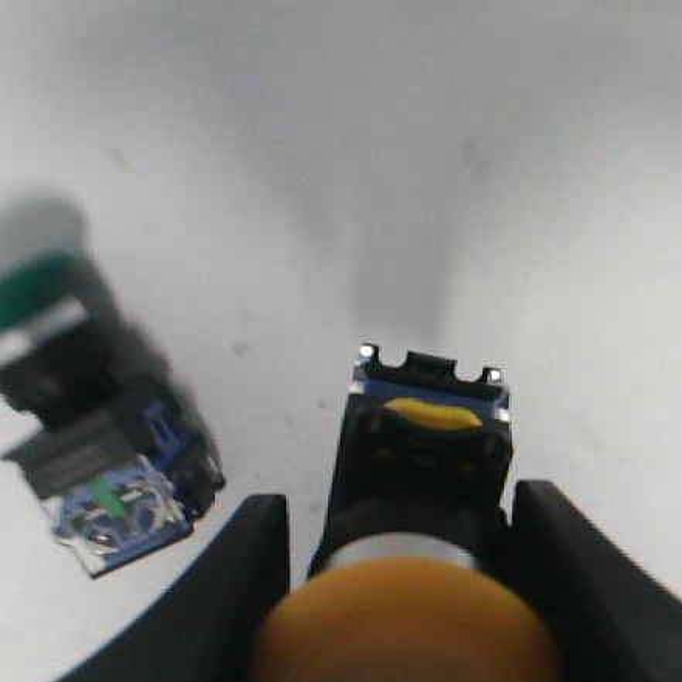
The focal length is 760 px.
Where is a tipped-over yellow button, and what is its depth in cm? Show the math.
Location: (395, 648)
Endpoints: (254, 649), (555, 649)
Span in the image = 555 − 254 = 301 px
Physical span ≈ 3.5 cm
Distance from the camera = focal length × physical span ÷ span in the image = 760 × 3.5 ÷ 301 = 8.8 cm
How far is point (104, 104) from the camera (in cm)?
20.4
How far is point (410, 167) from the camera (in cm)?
19.8
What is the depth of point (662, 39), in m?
0.18
